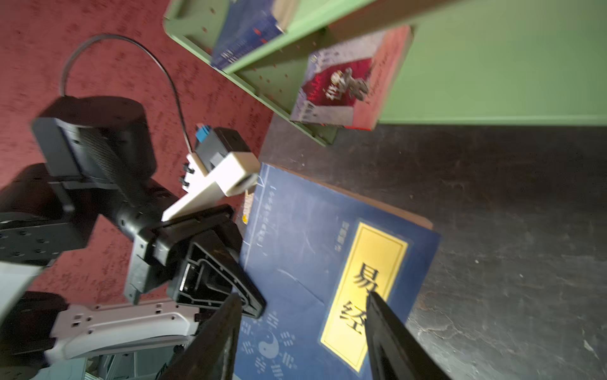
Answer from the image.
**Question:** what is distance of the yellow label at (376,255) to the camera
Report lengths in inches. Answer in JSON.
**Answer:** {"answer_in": 5.3}

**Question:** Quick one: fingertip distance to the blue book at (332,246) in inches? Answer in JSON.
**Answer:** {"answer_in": 2.2}

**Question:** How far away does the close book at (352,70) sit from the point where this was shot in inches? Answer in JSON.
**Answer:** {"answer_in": 12.9}

